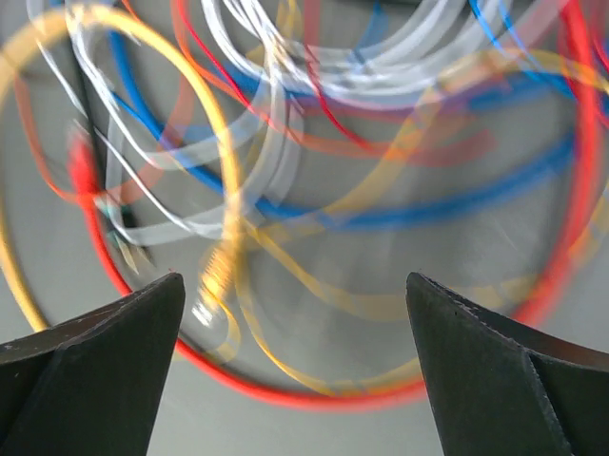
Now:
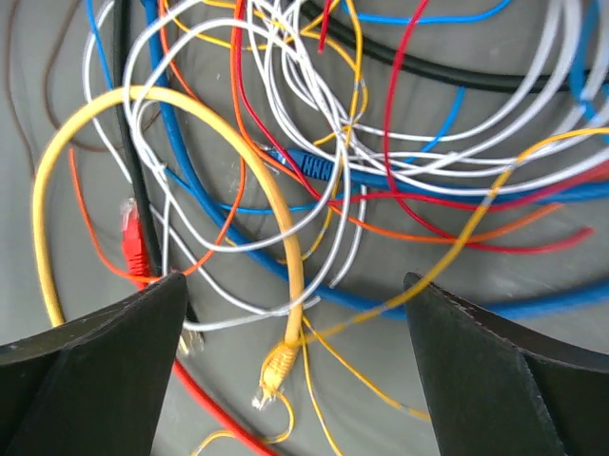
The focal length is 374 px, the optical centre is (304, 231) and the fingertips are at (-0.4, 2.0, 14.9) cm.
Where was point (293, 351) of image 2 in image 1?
[235, 262]
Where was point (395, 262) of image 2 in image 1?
[327, 174]
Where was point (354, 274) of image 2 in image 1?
[290, 186]
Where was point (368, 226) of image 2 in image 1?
[301, 138]
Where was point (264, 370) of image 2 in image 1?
[204, 276]
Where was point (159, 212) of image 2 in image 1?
[103, 134]
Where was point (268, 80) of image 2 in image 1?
[206, 0]
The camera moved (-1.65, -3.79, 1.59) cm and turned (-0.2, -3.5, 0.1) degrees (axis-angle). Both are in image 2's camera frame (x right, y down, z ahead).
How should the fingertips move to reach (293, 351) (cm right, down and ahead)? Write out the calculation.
Same point in image 1: (235, 262)
Lens distortion: small
Without the rotation = (235, 262) rotated by (0.2, 3.5, -0.1) degrees = (258, 261)
Parallax in y = 261 - 351 = -90 px
Pixels from centre = 261 - 231 = 30 px
Depth = (focal length · move down - pixels from centre · move ahead) / parallax = (374 · (-3.79) - 30 · 1.59) / (-90) = (-1417.46 - 47.7) / (-90) = -1465.16 / (-90) = 16.3 cm
Right of the camera = (x - centre x) · depth / focal length = (293 - 304) · 16.3 / 374 = -0.5 cm
Down from the camera = (y - centre y) · depth / focal length = (351 - 231) · 16.3 / 374 = 5.2 cm
From the fingertips = (right, down, depth) - fingertips = (-0.5, 5.2, 16.3) - (-0.4, 2.0, 14.9) = (-0.1, 3.2, 1.4) cm
Between the fingers? no
